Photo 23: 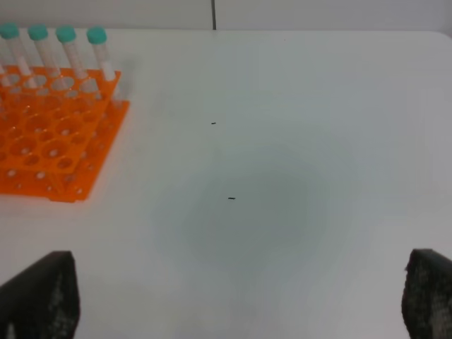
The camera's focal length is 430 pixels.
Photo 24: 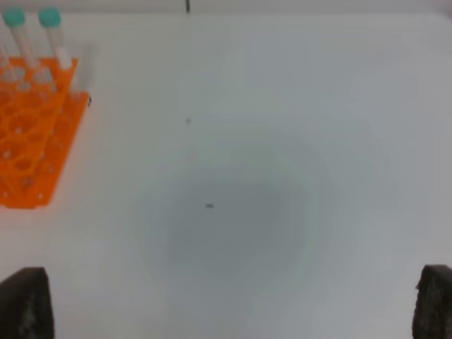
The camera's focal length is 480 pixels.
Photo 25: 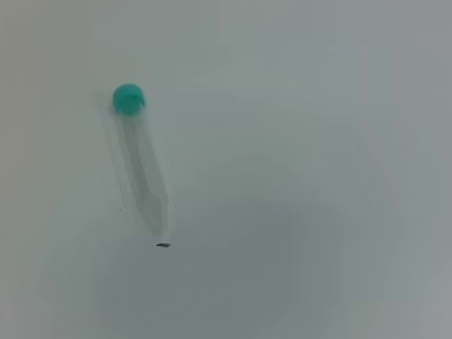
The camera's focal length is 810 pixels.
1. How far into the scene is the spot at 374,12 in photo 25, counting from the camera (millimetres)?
Around 630mm
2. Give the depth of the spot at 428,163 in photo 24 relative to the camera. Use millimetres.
Around 507mm
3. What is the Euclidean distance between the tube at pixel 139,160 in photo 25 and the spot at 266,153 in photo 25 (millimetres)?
Around 82mm
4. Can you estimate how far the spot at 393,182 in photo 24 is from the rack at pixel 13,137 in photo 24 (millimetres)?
Around 377mm
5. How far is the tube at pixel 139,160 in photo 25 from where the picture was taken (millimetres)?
Around 519mm
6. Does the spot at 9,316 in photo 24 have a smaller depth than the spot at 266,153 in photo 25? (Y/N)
Y
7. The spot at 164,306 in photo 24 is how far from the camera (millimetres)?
Around 401mm
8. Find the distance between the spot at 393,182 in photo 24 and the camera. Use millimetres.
Around 489mm
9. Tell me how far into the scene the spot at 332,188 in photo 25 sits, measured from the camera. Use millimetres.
Around 505mm
